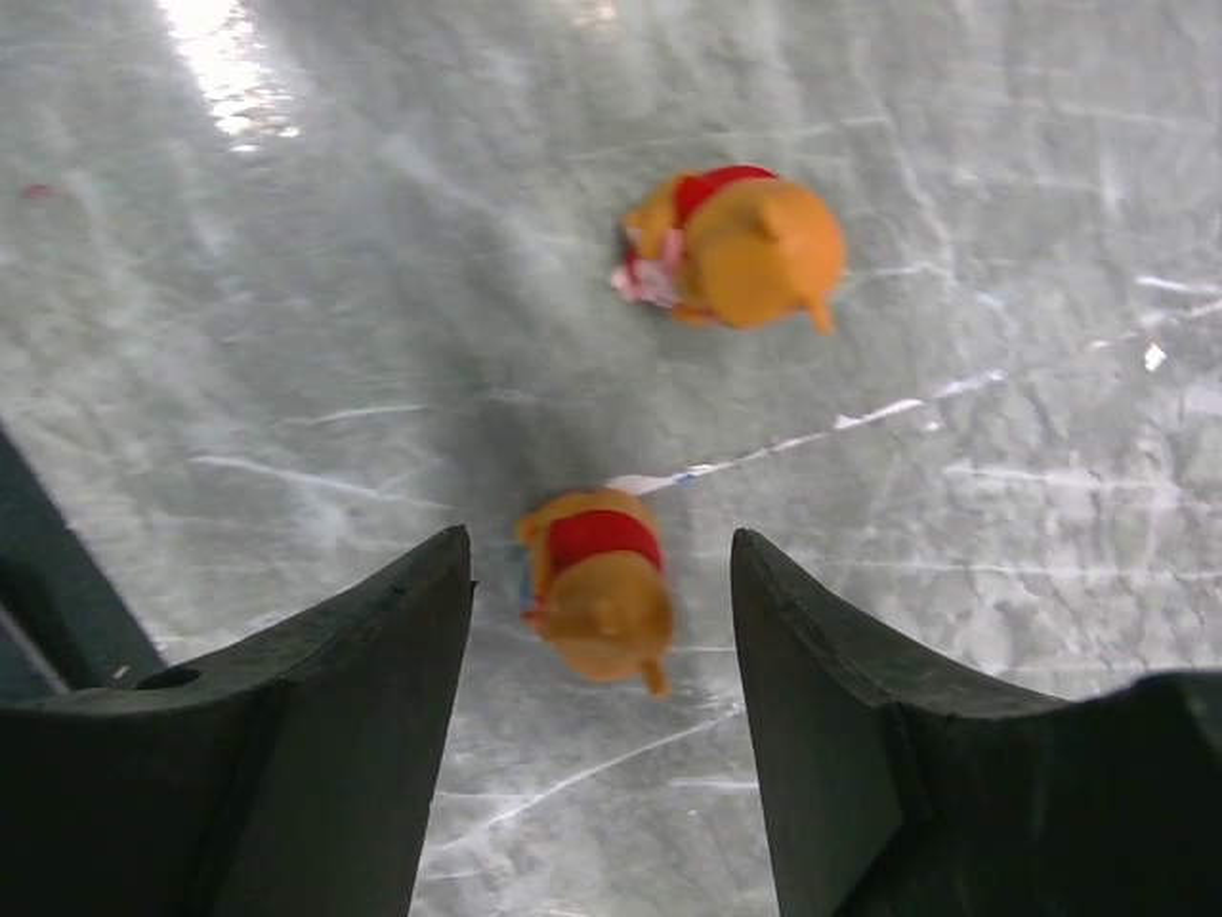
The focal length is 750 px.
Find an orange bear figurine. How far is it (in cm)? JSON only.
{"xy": [736, 247], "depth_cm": 11.7}
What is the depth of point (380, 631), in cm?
9.6
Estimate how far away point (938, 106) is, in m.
0.155
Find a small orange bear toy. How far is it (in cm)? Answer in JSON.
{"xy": [600, 610], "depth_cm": 13.7}
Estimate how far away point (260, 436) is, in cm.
15.7
